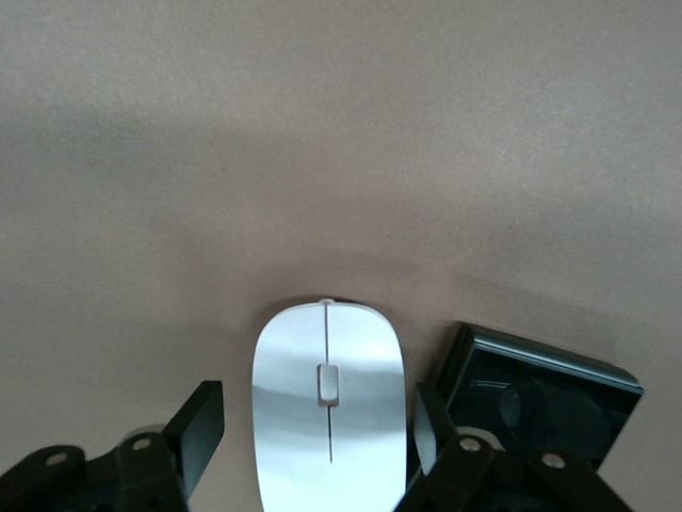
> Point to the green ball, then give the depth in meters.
There isn't a green ball in this view.
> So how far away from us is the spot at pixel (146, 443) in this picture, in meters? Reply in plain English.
From the lens, the spot at pixel (146, 443) is about 0.111 m away.
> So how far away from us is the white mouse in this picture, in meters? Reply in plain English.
Measured from the camera, the white mouse is 0.149 m away.
